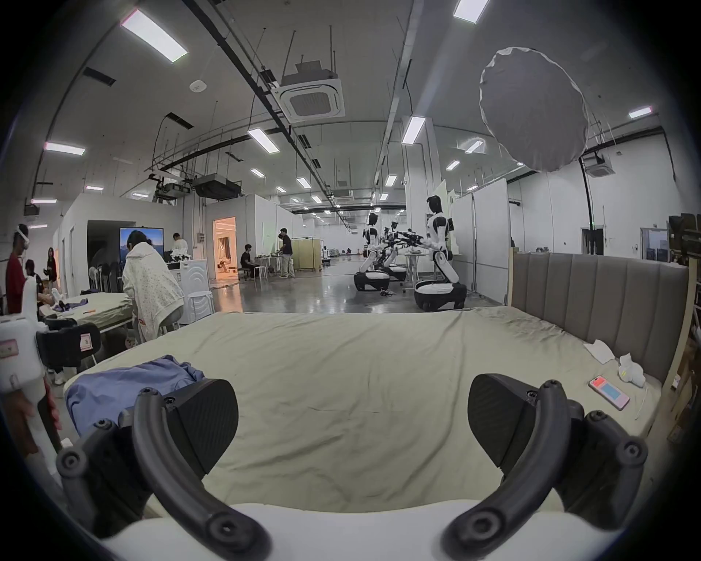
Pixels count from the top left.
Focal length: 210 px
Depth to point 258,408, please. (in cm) 40.1 cm.
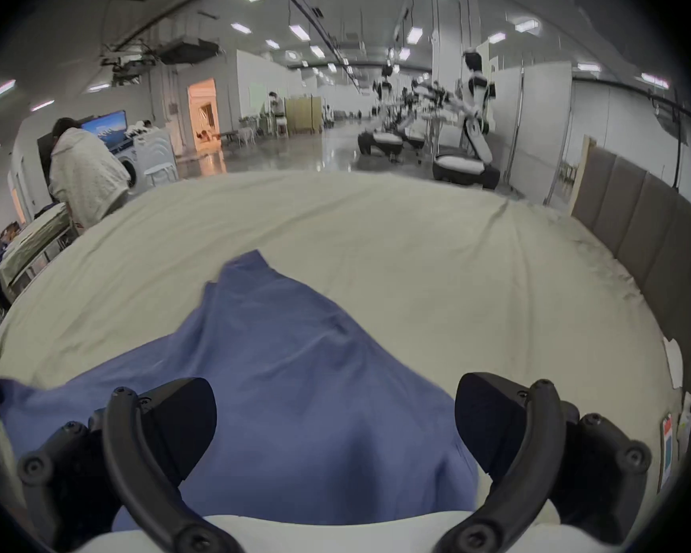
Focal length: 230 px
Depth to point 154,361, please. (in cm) 17.9 cm.
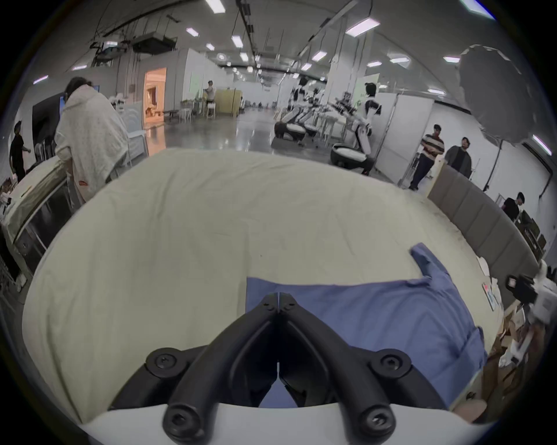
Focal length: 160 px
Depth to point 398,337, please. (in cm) 20.4 cm.
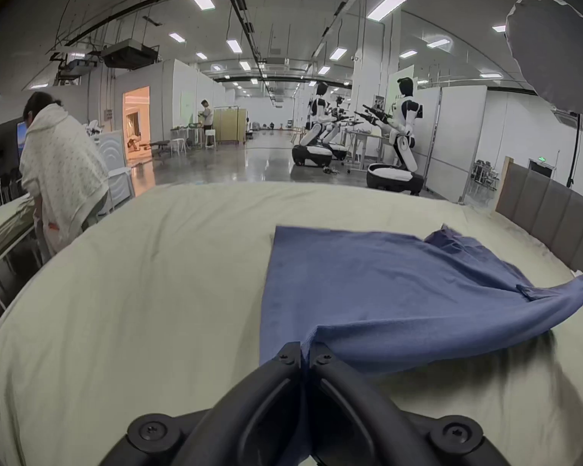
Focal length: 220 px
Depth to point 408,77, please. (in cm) 194.0 cm.
